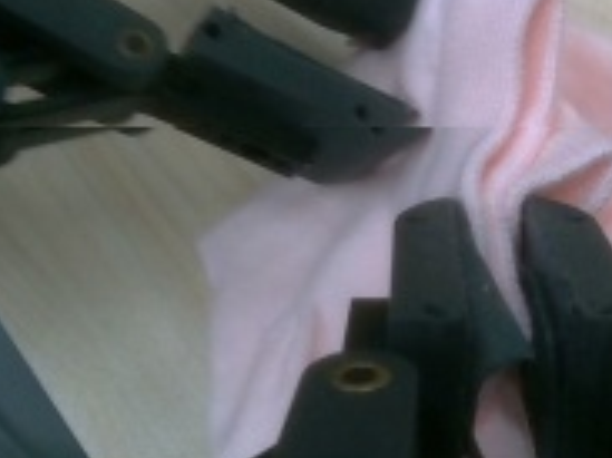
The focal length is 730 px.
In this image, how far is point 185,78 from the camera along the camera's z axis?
0.118 meters

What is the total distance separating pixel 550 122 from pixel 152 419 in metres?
0.114

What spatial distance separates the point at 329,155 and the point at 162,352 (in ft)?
0.236

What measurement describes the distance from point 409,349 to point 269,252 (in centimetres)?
9.5

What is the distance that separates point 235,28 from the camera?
11.8 centimetres

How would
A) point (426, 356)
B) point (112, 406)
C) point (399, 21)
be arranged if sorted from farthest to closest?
1. point (112, 406)
2. point (399, 21)
3. point (426, 356)

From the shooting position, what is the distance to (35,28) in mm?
103

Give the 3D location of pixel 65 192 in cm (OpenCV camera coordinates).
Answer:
(-6.2, -1.0, 20.4)

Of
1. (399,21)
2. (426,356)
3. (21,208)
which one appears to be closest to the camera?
(426,356)

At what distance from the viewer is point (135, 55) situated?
0.109 metres

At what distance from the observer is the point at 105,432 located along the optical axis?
0.182 meters

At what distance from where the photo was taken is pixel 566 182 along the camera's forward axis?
11.1 cm

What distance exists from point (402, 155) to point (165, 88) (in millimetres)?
44

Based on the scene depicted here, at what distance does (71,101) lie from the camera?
0.111 metres

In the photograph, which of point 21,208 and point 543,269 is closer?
point 543,269

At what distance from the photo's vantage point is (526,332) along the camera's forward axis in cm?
8.1

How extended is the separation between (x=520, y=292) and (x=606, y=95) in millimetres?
70

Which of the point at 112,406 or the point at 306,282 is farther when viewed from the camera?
the point at 112,406

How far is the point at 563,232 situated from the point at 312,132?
0.057m

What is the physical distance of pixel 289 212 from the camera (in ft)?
0.538

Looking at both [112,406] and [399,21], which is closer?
[399,21]

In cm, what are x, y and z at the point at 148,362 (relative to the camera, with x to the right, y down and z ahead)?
(-3.6, 3.1, 18.0)

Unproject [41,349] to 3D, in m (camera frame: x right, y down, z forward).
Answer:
(-0.065, 0.030, 0.197)
